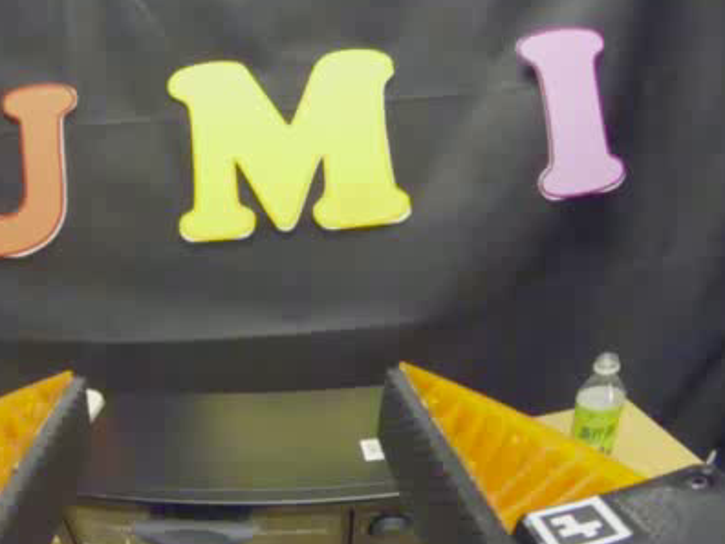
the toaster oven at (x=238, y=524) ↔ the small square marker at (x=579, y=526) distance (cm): 44.0
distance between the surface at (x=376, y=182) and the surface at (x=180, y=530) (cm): 63.9
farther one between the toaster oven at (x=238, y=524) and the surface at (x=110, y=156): surface at (x=110, y=156)
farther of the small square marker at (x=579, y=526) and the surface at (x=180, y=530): surface at (x=180, y=530)
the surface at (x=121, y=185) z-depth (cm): 82.3
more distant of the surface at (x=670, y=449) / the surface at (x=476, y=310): surface at (x=476, y=310)
